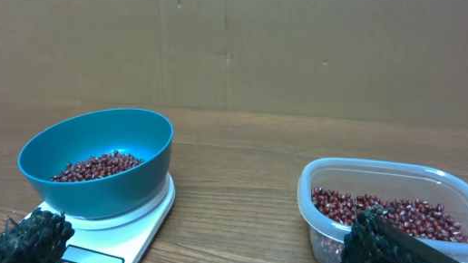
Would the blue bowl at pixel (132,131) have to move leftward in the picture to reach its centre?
No
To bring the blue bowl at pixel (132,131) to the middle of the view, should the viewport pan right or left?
Left
